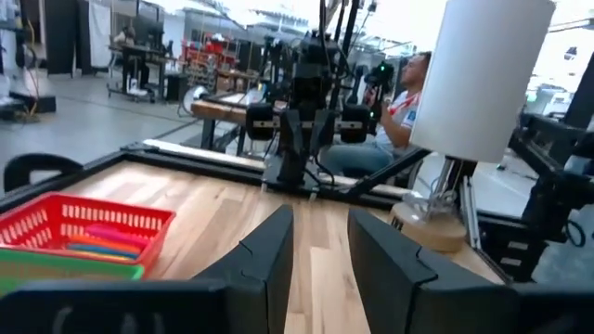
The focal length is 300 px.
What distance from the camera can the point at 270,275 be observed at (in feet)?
0.198

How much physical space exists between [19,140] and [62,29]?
250.6 centimetres

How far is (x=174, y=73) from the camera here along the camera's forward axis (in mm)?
4571

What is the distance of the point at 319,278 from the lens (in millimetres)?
415

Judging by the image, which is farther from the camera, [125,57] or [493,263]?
[125,57]

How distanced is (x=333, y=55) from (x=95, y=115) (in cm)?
461.5

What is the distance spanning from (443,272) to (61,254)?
0.317m

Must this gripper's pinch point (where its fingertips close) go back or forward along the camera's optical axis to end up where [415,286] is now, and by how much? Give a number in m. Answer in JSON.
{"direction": "back", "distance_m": 0.049}

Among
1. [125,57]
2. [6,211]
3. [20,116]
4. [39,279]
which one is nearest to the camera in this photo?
[39,279]

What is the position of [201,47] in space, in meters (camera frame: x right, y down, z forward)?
(-1.352, -1.694, 4.153)

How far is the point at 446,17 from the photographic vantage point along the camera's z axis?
48.4 cm

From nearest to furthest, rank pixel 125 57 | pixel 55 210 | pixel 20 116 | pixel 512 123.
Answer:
pixel 55 210, pixel 512 123, pixel 20 116, pixel 125 57

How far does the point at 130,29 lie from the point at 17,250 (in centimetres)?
528.9

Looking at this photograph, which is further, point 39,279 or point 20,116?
point 20,116

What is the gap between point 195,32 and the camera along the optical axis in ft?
13.550

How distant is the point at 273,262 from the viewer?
0.065 metres

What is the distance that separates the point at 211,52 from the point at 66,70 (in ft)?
7.594

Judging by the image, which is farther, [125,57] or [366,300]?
[125,57]

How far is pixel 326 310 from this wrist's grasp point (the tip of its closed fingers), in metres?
0.290

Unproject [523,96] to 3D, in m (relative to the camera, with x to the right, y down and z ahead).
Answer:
(0.350, -0.115, 0.463)

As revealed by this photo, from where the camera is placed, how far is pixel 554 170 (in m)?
0.621

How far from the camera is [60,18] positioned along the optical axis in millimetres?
4318

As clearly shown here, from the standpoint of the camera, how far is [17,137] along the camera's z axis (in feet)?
9.405

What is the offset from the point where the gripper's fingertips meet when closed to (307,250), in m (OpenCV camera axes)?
(0.003, 0.110, 0.368)

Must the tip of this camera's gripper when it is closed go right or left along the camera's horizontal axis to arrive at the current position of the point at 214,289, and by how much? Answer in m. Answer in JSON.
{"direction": "left", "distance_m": 0.020}

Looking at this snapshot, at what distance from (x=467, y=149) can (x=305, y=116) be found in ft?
0.875

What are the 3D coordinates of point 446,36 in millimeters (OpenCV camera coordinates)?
(239, -216, 483)
